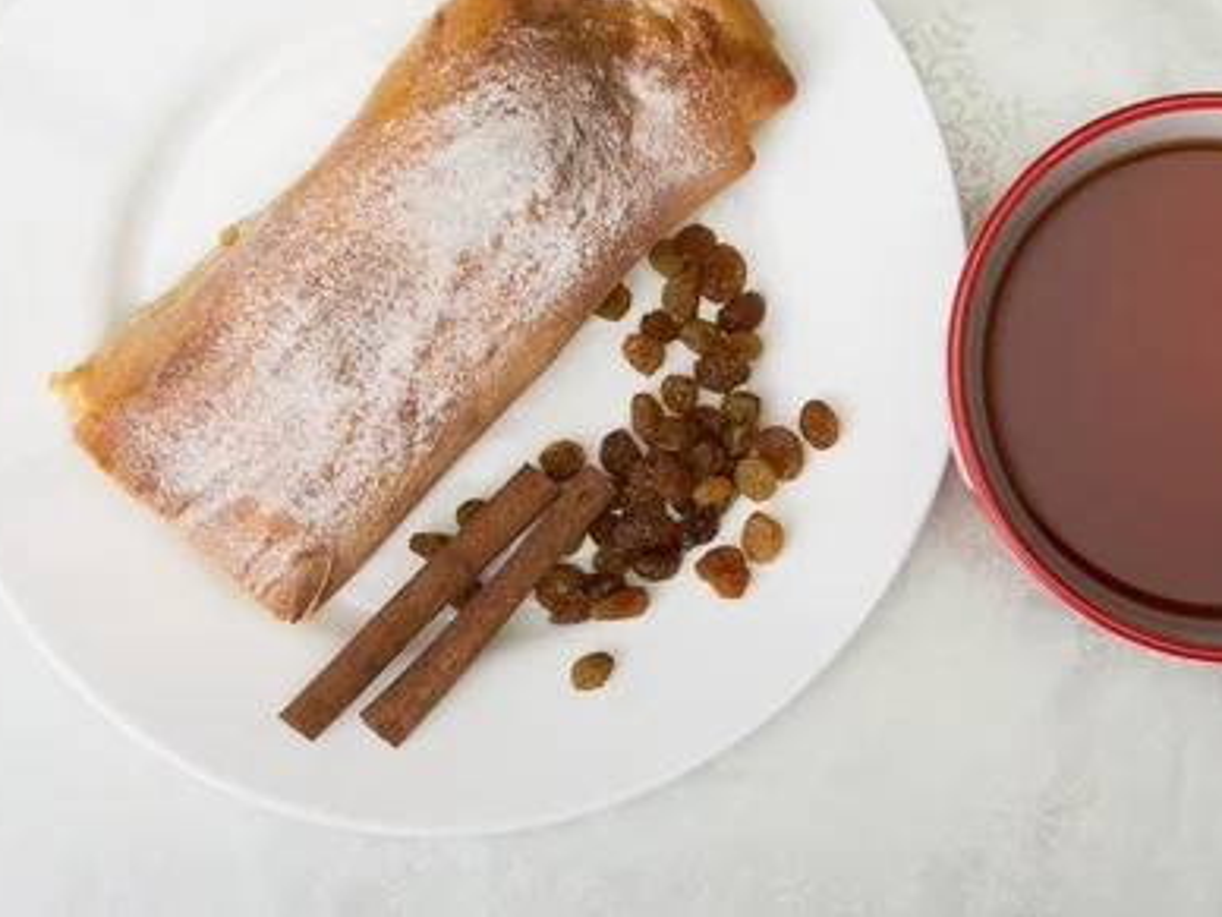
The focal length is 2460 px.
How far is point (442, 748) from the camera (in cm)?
49.0
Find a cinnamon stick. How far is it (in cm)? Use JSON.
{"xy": [420, 603], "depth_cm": 49.2}
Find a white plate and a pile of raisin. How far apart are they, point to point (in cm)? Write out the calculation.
White plate: pixel (244, 111), depth ≈ 50.1 cm
Pile of raisin: pixel (678, 449), depth ≈ 49.5 cm
Gap across the image ≈ 11.2 cm
Depth gap = 50.1 - 49.5 = 0.6 cm
Distance = √(gap across the image² + depth gap²) = √(11.2² + 0.6²) = 11.2 cm
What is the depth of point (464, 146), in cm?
47.2
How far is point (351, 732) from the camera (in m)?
0.49
